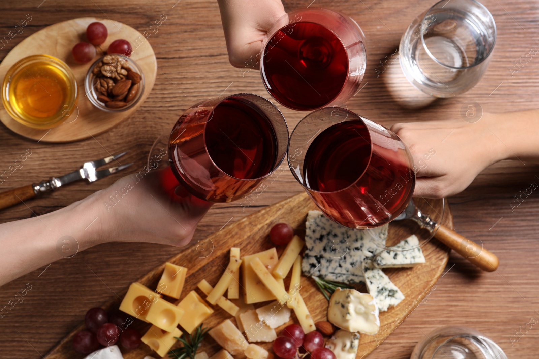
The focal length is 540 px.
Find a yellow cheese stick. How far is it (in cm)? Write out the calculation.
Location: (236, 277)
Edge pixels: (233, 315), (235, 247)
Size in pixels = √((235 − 233)² + (315 − 247)²) = 68 px
Actual size ≈ 7.2 cm
Depth = focal length × actual size ÷ size in pixels = 540 × 7.2 ÷ 68 = 57.2 cm
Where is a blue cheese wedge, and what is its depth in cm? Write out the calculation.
Location: (338, 249)
Edge pixels: (306, 245), (382, 250)
Size in pixels = √((382 − 306)² + (250 − 245)²) = 76 px
Actual size ≈ 8.2 cm
Depth = focal length × actual size ÷ size in pixels = 540 × 8.2 ÷ 76 = 58.3 cm
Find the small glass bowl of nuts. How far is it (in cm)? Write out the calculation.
Location: (114, 83)
Edge pixels: (85, 89), (143, 76)
Size in pixels = √((143 − 85)² + (89 − 76)²) = 59 px
Actual size ≈ 6.3 cm
Depth = focal length × actual size ÷ size in pixels = 540 × 6.3 ÷ 59 = 57.7 cm
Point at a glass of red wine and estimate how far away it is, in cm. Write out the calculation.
Location: (351, 167)
Edge pixels: (297, 124), (402, 209)
Size in pixels = √((402 − 297)² + (209 − 124)²) = 135 px
Actual size ≈ 10.9 cm
Depth = focal length × actual size ÷ size in pixels = 540 × 10.9 ÷ 135 = 43.6 cm
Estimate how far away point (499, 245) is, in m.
0.599
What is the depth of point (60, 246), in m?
0.505
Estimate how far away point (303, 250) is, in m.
0.586
